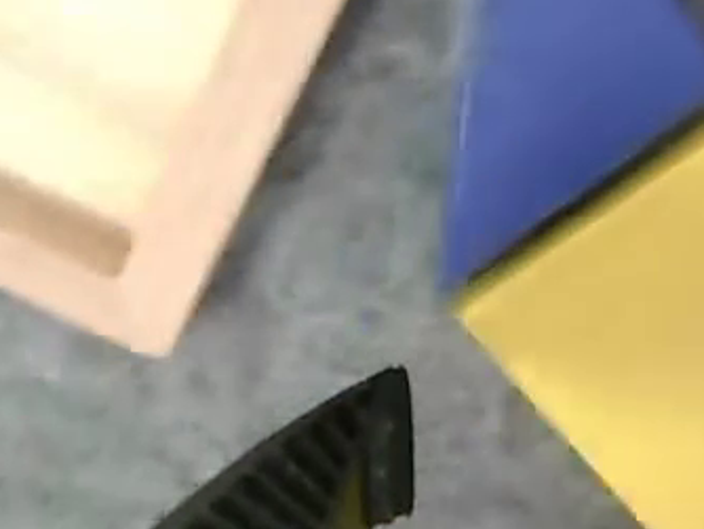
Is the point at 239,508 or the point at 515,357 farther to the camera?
the point at 515,357

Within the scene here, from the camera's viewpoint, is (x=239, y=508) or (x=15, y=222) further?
(x=15, y=222)

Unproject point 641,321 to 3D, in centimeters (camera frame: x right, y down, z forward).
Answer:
(3.9, 0.8, 12.8)

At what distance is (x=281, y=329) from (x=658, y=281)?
0.057 metres

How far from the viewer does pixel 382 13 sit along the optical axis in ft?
0.405

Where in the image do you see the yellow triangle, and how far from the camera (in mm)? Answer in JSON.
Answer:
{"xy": [702, 317], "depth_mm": 126}

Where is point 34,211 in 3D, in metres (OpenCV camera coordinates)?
(-0.044, -0.007, 0.139)

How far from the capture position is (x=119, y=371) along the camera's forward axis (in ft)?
0.506

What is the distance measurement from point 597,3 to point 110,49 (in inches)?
2.47

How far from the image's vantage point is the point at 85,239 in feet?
0.455

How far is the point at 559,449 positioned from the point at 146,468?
67 millimetres

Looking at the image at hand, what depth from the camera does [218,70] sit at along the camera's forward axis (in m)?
0.122

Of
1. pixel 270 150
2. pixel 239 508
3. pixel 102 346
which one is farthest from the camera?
pixel 102 346

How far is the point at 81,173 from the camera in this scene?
0.449 feet

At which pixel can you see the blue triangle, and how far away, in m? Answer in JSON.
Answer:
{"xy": [561, 41], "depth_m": 0.116}

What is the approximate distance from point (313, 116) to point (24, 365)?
0.062m

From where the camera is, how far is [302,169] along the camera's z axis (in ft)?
0.442

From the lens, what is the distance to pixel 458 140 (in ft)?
0.413

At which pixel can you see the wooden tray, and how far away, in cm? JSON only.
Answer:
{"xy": [247, 81], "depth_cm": 12.1}

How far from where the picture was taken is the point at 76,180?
137 millimetres
